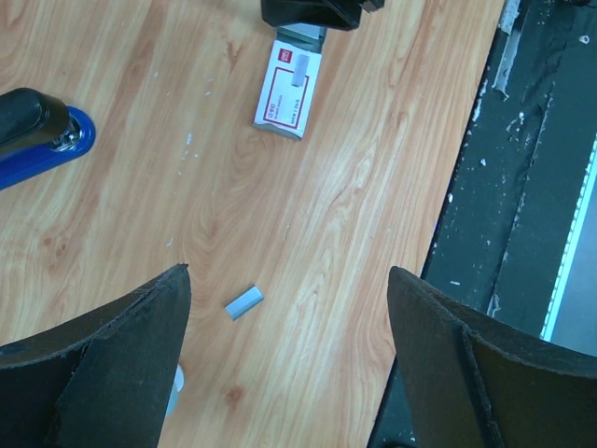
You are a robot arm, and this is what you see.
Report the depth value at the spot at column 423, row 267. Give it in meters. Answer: 0.339m.
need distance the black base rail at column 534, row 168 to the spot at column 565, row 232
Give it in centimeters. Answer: 6.4cm.
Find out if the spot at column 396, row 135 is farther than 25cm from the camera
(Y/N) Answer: Y.
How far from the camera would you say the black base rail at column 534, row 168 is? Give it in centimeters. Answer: 35.3cm.
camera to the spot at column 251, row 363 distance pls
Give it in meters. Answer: 0.307m.
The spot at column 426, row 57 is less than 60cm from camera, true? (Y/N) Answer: Y.
